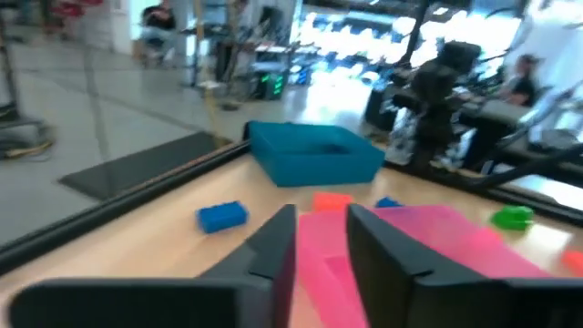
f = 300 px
### If a caption for this image read 'the orange block at (329, 201) is on the right, the blue block at (225, 215) is on the left', would the caption contain an error?
No.

### If the blue block at (225, 215) is to end up where the orange block at (329, 201) is now, must it go right or left in the camera view?
Right.

